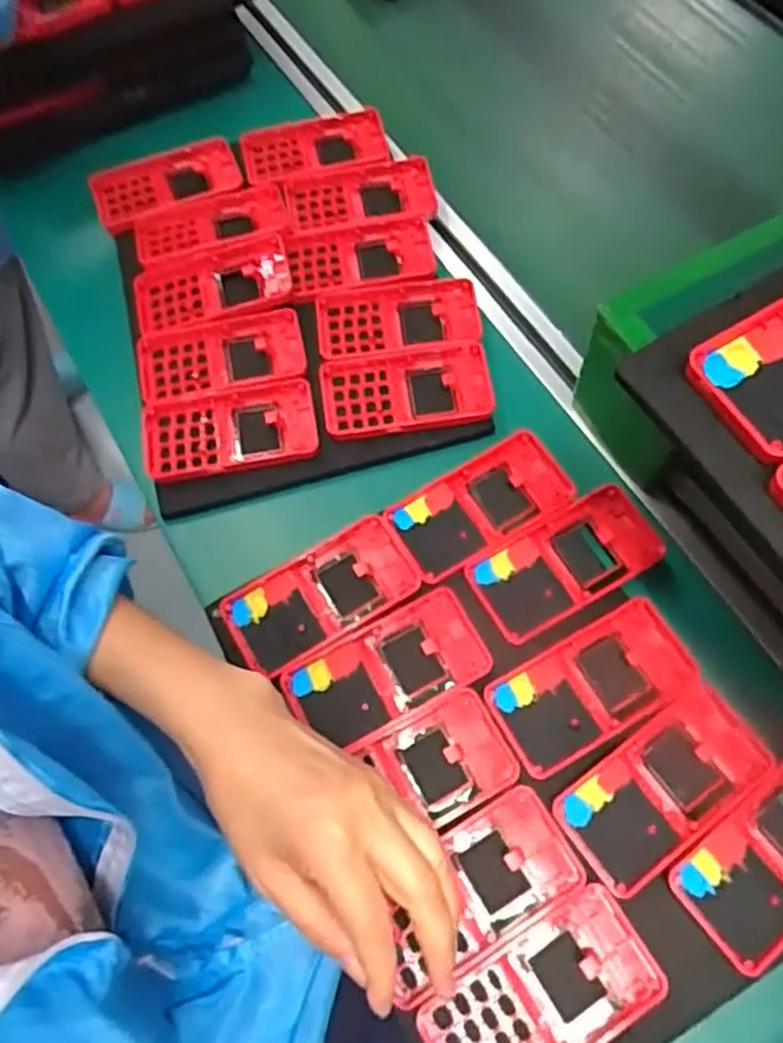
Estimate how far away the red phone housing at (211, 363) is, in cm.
55.3
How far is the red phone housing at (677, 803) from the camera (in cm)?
42.1
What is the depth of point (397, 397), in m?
0.530
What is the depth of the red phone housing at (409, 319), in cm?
56.4
